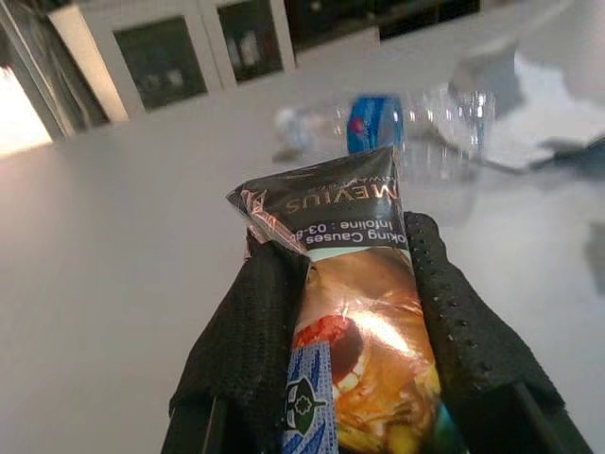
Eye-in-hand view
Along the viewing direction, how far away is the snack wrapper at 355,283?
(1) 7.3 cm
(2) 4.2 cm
(1) 7.3 cm

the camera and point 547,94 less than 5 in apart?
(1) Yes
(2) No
(2) No

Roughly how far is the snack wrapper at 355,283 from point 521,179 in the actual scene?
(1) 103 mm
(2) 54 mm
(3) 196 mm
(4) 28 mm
(3) 196 mm

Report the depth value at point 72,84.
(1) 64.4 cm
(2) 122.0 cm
(2) 122.0 cm

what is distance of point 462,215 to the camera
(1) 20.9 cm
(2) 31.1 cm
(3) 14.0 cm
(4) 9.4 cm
(1) 20.9 cm

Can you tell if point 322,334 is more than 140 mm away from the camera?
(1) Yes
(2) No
(2) No

